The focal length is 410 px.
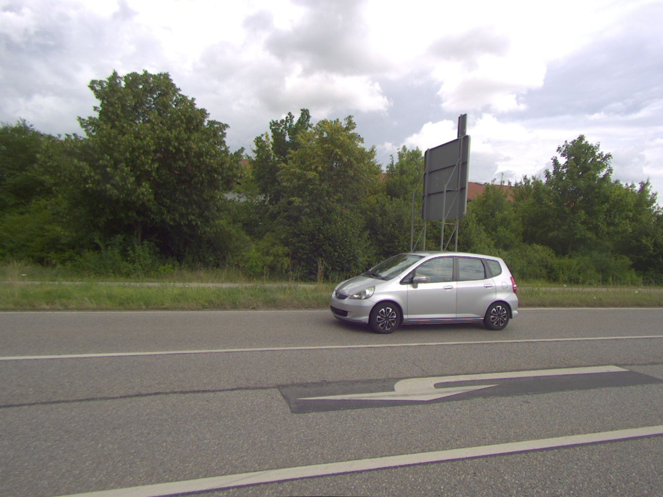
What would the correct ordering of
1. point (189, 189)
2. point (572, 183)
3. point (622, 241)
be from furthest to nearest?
point (622, 241), point (572, 183), point (189, 189)

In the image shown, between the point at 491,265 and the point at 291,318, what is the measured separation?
4.30m

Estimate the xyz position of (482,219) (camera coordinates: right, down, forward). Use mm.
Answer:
(9071, -1649, 24632)

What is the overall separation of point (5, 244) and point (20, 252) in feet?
3.27

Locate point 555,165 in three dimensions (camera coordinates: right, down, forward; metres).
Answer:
(13.71, -4.89, 25.22)

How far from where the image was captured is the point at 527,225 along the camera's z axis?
28.8m

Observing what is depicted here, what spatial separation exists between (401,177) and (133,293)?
1717 centimetres

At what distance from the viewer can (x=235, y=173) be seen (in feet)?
59.2

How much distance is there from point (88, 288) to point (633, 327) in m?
12.2

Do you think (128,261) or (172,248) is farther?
(172,248)

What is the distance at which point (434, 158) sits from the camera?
45.8 feet

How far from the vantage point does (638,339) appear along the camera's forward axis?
7312 millimetres

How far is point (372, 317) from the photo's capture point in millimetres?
8368

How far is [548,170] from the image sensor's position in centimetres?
2656

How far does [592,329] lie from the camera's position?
8016 millimetres

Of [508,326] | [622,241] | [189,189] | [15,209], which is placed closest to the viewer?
[508,326]

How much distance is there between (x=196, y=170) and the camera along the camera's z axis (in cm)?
1656

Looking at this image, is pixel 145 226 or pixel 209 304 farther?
pixel 145 226

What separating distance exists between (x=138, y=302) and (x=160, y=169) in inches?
382

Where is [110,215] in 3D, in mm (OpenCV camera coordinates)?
(-9315, -1350, 17091)

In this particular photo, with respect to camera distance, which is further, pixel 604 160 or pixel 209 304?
pixel 604 160

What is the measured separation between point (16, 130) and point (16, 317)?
1838cm

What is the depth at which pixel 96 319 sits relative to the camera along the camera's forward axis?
23.3ft
